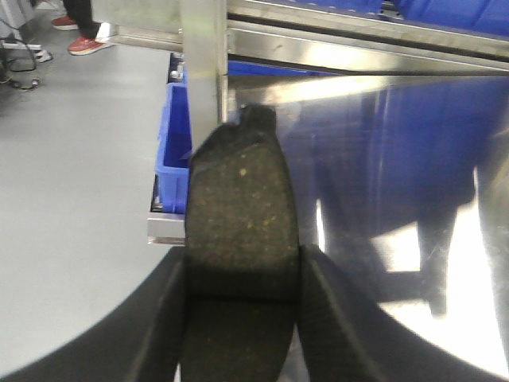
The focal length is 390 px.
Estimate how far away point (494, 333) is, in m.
0.320
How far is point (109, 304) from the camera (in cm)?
115.8
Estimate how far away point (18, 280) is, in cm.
120.2
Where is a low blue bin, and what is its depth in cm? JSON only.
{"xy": [176, 111], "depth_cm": 110.5}
